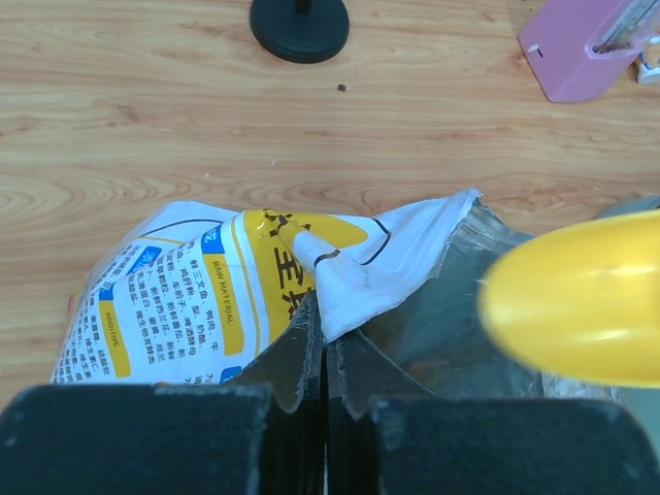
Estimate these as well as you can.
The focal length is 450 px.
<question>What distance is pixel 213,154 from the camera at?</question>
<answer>430 millimetres</answer>
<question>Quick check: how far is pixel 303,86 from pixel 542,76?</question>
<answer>288 millimetres</answer>
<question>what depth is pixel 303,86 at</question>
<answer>474 millimetres</answer>
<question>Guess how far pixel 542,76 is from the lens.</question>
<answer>528 millimetres</answer>
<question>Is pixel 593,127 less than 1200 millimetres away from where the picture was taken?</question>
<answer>yes</answer>
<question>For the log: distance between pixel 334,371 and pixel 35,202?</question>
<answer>396 millimetres</answer>
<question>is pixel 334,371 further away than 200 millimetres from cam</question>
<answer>no</answer>
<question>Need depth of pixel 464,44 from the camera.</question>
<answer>536 millimetres</answer>
